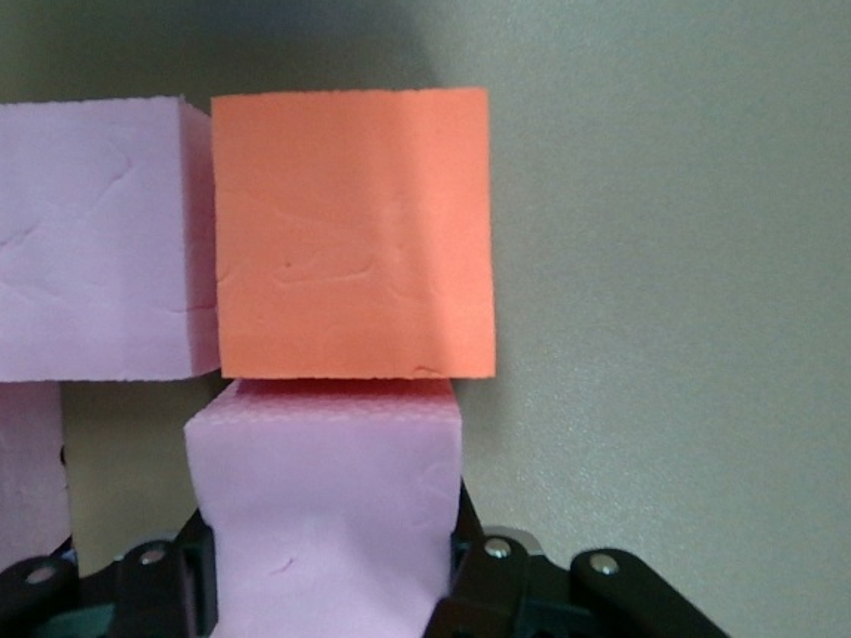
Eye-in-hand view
- What's the distance between the orange block seen at column 354, row 211 and the pink block seen at column 327, row 481?
- ~5.5 centimetres.
- What gripper opening do I need for the orange block seen at column 354, row 211?
- ~5.7 centimetres.
- Depth estimate for the pink block seen at column 327, row 481, please.
- ~11.6 centimetres.
- What's the z-distance of the orange block seen at column 354, row 211 from the camera?
- ~12.0 centimetres.
